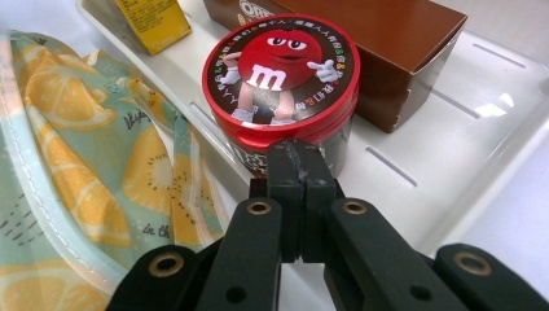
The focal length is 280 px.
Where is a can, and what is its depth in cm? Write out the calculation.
Pixel: (281, 74)
Edge pixels: (206, 96), (356, 93)
Size in the image = √((356 − 206)² + (96 − 93)²) = 150 px
Real size ≈ 5.5 cm
Depth = focal length × real size / size in the image = 280 × 5.5 / 150 = 10.3 cm
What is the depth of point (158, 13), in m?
0.21
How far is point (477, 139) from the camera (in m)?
0.16
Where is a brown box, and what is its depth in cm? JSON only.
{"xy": [403, 31], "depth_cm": 13.9}
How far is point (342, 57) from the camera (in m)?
0.10
